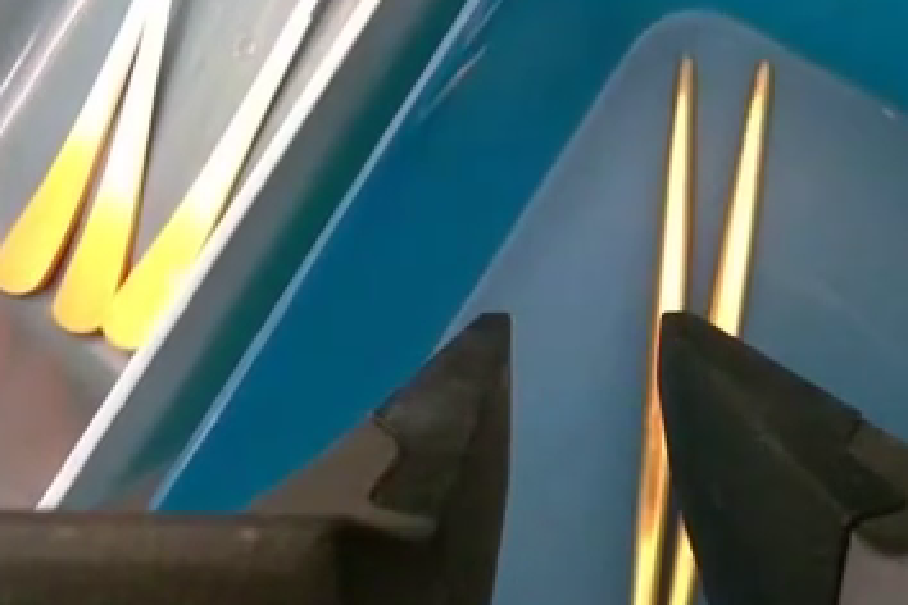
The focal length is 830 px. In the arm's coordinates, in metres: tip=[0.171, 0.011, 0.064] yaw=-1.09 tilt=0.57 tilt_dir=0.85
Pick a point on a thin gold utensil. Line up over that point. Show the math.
Thin gold utensil: pixel (734, 267)
Going straight down, the gripper lands at: (628, 347)
Error right in the image ~ 0.023 m
Error up in the image ~ 0.016 m
Image right, in the arm's axes = (cos(yaw), sin(yaw)) = (cos(-1.09), sin(-1.09)) = (0.462, -0.887)
Image up, in the arm's axes = (-sin(yaw), cos(yaw)) = (0.887, 0.462)
Move = error right * image right + error up * image up = 0.023 * (0.462, -0.887) + 0.016 * (0.887, 0.462) = (0.025, -0.013) m
Goal = tip + move = (0.171, 0.011) + (0.025, -0.013) = (0.196, -0.002) m
Distance to move = sqrt(0.025**2 + (-0.013)**2) = 0.028 m
Already lined up (within 0.02 m)? 0.028 >= 0.02, so no
